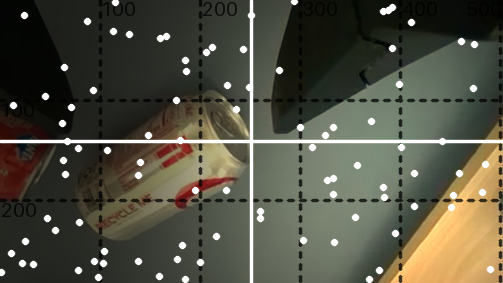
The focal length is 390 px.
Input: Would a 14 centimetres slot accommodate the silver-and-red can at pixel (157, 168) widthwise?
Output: Yes.
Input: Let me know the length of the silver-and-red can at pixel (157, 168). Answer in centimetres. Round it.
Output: About 13 centimetres.
